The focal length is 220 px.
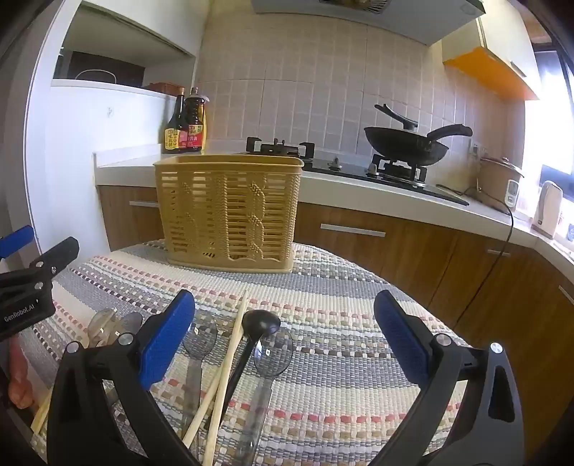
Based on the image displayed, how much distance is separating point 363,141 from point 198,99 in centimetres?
75.4

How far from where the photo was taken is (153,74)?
0.790m

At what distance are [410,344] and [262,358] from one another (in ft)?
0.486

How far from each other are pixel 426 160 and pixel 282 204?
587 millimetres

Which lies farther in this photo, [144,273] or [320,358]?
[144,273]

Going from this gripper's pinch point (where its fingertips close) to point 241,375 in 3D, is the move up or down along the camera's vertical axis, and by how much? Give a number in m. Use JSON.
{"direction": "down", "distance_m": 0.084}

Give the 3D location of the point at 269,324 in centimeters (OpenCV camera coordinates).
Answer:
(-1.7, 9.1, 20.6)

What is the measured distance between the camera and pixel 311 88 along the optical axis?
82.9 cm

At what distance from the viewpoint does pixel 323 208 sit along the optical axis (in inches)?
17.17

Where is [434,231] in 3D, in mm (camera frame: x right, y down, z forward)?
(352, -4, 438)

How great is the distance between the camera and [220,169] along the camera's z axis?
0.761ft

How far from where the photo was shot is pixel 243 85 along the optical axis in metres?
0.842

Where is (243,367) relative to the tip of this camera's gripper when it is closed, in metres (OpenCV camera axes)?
(-0.038, 0.079, 0.033)

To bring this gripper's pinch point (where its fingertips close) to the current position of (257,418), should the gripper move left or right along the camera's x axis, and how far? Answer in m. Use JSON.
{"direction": "left", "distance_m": 0.023}

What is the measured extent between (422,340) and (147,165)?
563 millimetres

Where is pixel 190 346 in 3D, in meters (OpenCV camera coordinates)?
(-0.091, 0.107, 0.176)

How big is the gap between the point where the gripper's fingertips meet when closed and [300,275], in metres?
0.172

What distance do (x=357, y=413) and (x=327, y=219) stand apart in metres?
0.366

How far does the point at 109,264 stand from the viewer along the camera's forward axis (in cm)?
26.4

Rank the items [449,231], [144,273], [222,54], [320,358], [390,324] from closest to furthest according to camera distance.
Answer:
[390,324]
[320,358]
[144,273]
[449,231]
[222,54]

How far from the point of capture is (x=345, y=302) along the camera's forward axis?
25.3 centimetres

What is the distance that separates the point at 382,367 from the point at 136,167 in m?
0.591

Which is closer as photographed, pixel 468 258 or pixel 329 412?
pixel 329 412

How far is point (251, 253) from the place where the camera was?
284 millimetres

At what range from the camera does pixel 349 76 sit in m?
0.786

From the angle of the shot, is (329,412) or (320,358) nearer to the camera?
(329,412)

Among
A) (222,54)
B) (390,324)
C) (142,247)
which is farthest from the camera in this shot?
(222,54)
